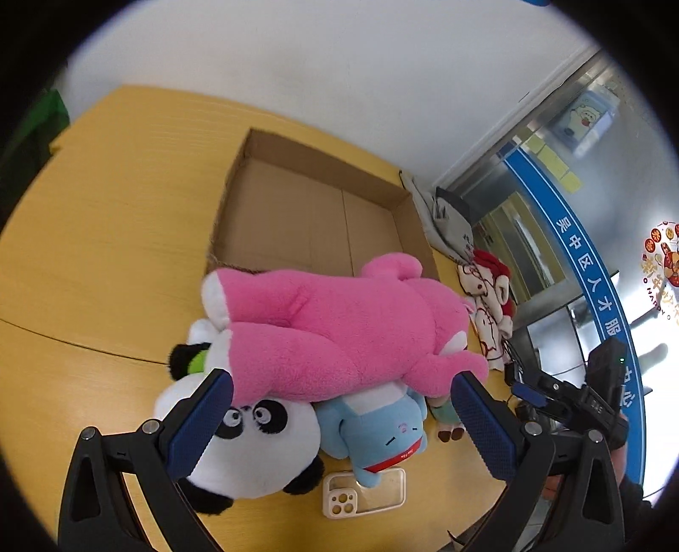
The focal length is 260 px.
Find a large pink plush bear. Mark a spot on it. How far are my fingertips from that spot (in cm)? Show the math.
Where the fingertips would meet: pixel (337, 355), depth ≈ 13.1 cm
Large pink plush bear: pixel (298, 336), depth ≈ 20.0 cm
Forward = object depth - fingertip depth = 20.0 - 13.1 = 6.9 cm
Right of the fingertips ≈ -3.1 cm
Down from the fingertips ≈ 0.4 cm
Distance = √(forward² + right² + down²) = √(6.9² + (-3.1)² + 0.4²) = 7.6 cm
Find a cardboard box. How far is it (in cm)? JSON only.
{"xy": [298, 207], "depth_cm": 47.4}
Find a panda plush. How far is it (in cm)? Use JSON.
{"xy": [262, 449], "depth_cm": 15.9}
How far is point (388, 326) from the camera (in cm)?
24.3
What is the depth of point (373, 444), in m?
0.255
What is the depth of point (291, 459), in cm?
17.0
